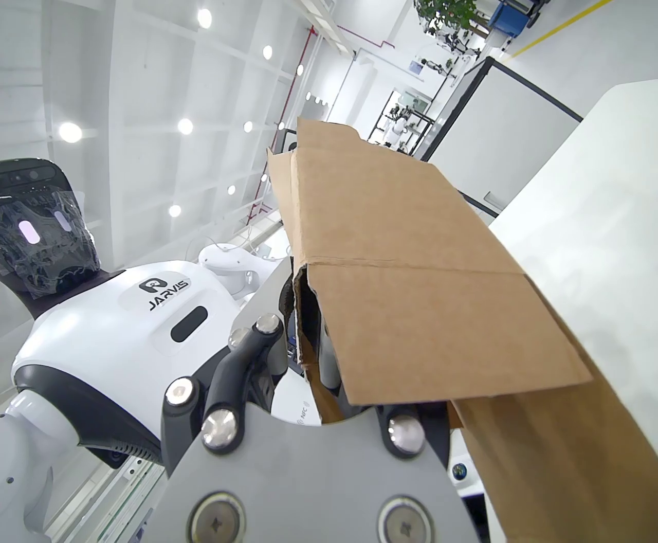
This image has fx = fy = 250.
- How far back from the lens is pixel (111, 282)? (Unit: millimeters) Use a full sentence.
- In this image, the depth of pixel (111, 282) is roughly 371 millimeters.
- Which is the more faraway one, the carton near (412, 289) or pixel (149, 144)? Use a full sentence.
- Between the carton near (412, 289) and pixel (149, 144), the object deeper in the scene is pixel (149, 144).
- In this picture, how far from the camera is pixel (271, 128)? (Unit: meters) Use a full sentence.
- In this image, the depth of pixel (271, 128) is roughly 5.961 meters.
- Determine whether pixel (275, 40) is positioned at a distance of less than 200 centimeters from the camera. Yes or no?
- no
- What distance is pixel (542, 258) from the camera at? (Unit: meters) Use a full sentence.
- Pixel (542, 258) sits 0.411 meters from the camera.
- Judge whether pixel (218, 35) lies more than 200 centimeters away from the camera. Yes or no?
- yes
